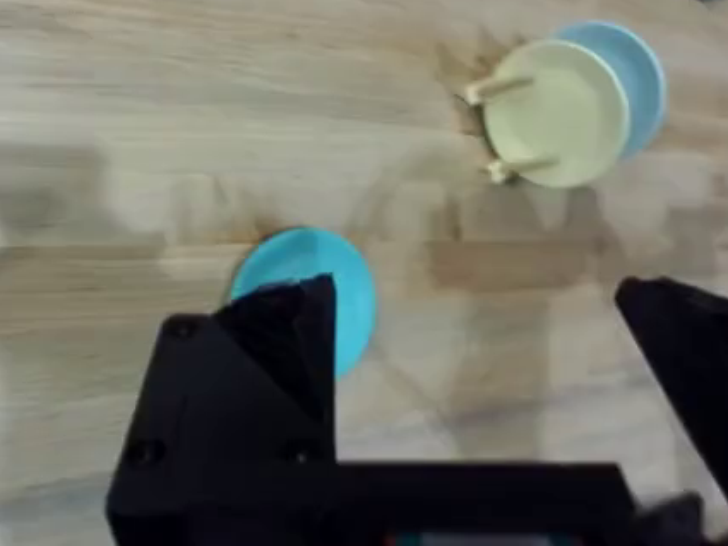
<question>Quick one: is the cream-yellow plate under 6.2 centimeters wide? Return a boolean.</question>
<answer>False</answer>
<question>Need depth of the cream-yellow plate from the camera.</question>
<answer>47.1 centimeters.</answer>
